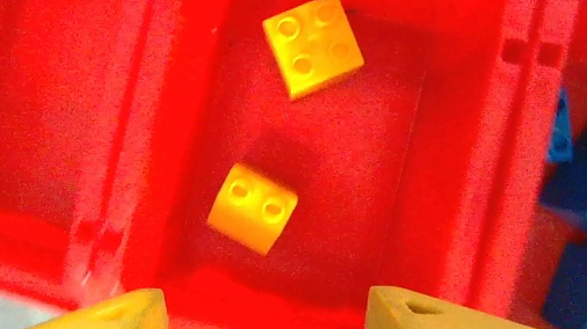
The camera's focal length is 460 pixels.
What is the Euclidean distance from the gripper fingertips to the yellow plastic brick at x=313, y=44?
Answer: 11.8 cm
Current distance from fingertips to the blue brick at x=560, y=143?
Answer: 16.3 cm
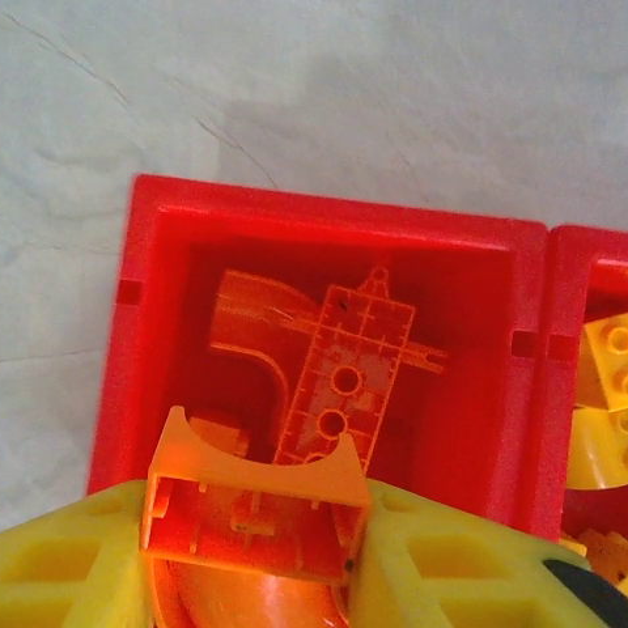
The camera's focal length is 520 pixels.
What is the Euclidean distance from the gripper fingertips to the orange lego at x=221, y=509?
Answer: 1.7 cm
